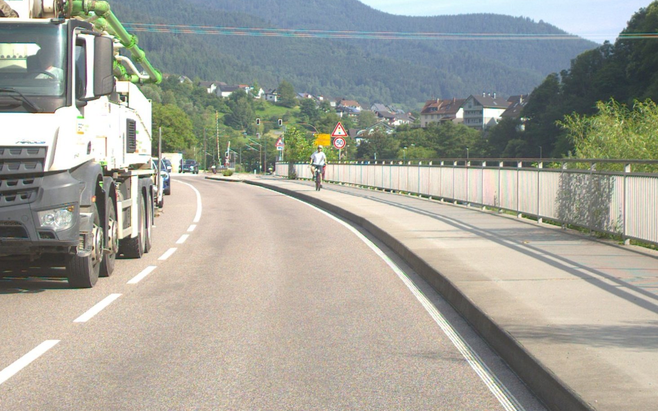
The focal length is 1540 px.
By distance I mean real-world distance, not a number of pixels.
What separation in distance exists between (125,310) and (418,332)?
361 centimetres

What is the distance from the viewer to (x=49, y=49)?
19.8 metres

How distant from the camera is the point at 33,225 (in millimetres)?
17604

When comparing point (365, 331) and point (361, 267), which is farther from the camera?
point (361, 267)

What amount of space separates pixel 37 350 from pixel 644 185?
11158 millimetres

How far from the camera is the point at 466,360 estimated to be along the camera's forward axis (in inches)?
456

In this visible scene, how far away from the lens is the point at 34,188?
17560mm

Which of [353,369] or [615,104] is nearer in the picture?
[353,369]

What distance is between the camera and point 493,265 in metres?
18.6

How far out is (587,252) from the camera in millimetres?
20565

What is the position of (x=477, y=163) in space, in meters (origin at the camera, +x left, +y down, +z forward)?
(-3.69, -1.03, 38.21)

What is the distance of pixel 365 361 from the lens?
11.6m

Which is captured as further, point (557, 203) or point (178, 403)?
point (557, 203)

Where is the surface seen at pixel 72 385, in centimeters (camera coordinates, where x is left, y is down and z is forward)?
(174, 121, 1046)

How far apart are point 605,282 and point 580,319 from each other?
341 cm

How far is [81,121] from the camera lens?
694 inches

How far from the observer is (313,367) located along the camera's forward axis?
11284mm

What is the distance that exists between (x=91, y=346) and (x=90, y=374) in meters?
1.61

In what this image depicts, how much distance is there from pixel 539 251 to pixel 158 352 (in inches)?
379

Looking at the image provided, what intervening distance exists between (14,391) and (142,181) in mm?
12860

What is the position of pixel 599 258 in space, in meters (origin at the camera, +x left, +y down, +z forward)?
(-3.43, 0.67, 19.54)

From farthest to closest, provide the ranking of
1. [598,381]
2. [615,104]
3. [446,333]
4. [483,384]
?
1. [615,104]
2. [446,333]
3. [483,384]
4. [598,381]

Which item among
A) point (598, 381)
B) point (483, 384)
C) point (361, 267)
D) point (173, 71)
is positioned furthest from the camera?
point (173, 71)
